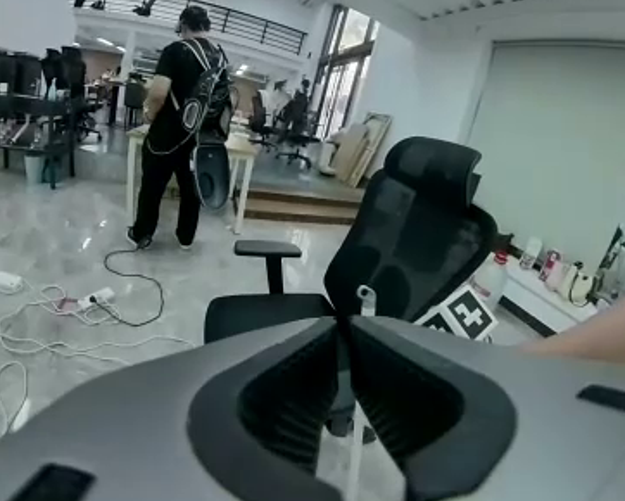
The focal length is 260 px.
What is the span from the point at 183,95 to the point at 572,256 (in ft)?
10.615

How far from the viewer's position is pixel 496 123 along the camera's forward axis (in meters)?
2.177

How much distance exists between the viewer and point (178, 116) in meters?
1.323

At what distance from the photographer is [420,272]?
0.711 meters

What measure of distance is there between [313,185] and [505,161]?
94.95 inches

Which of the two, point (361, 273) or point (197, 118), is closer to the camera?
point (361, 273)

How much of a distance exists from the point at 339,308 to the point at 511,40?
3.264 metres

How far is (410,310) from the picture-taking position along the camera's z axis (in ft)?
2.376

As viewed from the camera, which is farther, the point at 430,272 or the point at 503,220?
the point at 503,220

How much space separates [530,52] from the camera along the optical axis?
162.1cm

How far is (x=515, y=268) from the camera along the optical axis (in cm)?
205.4

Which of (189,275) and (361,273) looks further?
(189,275)

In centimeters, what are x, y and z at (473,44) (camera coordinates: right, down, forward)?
(183.1, -227.0, 201.7)

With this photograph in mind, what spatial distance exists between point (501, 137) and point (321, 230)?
7.290 ft

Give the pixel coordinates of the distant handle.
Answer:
(356,453)

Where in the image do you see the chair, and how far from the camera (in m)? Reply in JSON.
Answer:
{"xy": [392, 237], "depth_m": 0.815}

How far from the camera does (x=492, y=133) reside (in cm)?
223.9

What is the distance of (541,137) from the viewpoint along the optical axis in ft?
5.858

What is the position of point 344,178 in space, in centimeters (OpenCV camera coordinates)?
(50.6, -114.0, 403.0)
